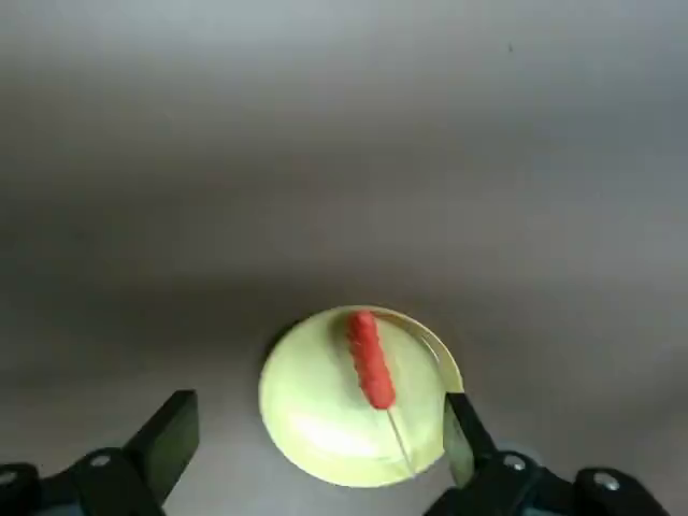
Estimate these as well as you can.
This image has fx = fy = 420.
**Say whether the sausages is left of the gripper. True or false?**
false

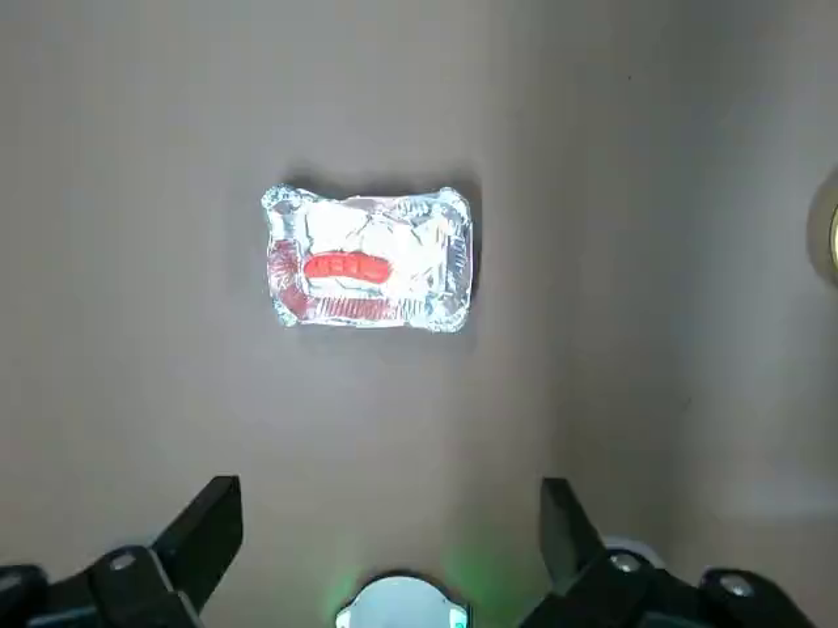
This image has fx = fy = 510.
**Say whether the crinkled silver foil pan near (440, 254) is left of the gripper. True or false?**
false

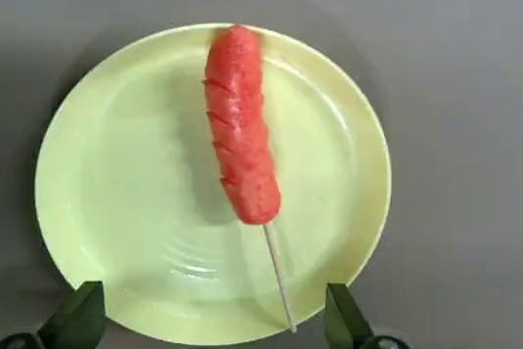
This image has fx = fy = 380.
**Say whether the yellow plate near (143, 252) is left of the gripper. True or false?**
true

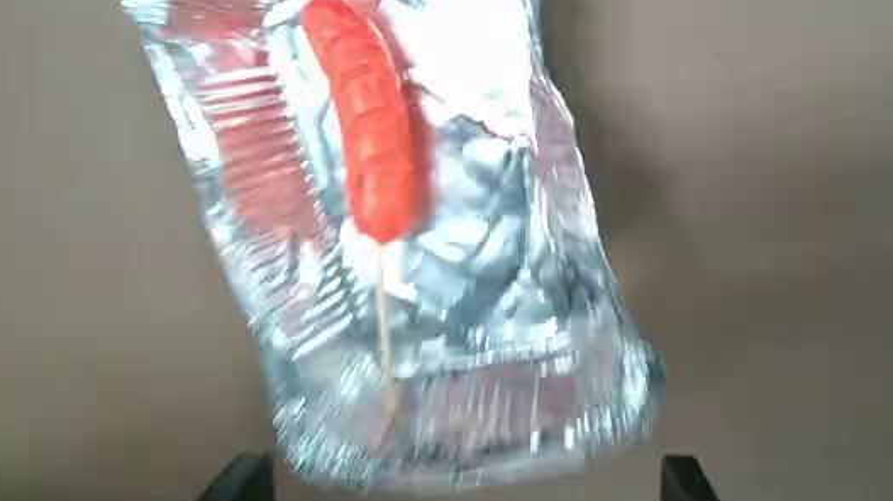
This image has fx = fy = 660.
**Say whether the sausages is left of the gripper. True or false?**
true

